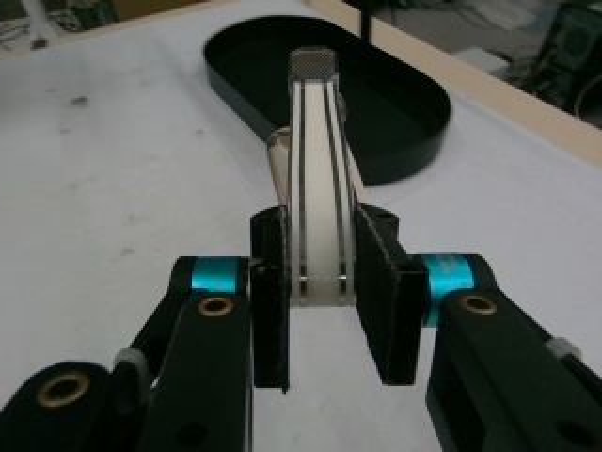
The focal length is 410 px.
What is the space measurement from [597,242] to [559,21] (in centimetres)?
144.8

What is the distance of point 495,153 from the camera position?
34.4cm

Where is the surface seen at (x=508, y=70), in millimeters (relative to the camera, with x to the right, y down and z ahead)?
(871, -653, 1759)

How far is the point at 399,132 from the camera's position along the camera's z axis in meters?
0.365

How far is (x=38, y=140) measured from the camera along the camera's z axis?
1.233 ft

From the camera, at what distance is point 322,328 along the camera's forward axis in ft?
0.775

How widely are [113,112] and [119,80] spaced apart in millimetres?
70

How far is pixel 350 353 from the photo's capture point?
0.742ft

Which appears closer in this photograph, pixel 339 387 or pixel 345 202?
pixel 345 202

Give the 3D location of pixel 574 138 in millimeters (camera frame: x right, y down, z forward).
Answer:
(251, -80, 388)

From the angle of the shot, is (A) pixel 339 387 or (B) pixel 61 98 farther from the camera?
(B) pixel 61 98

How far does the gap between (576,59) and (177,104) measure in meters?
1.461

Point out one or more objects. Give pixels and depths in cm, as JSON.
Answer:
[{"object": "tray", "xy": [405, 113], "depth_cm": 38.3}]

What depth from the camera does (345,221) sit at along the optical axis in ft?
0.285

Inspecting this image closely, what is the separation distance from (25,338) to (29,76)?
14.87 inches

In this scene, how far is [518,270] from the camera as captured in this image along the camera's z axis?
26.3 cm

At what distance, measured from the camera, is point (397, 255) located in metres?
0.077

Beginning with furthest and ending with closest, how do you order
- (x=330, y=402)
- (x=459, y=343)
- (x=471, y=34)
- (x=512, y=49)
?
1. (x=471, y=34)
2. (x=512, y=49)
3. (x=330, y=402)
4. (x=459, y=343)
